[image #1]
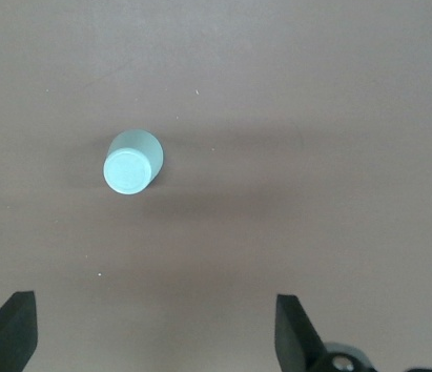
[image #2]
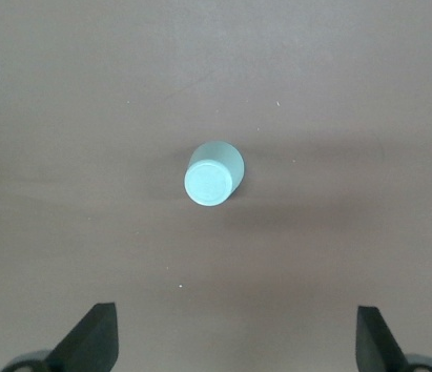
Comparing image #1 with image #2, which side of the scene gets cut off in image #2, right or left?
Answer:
right
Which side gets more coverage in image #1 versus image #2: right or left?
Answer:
right
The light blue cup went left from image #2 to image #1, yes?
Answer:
yes
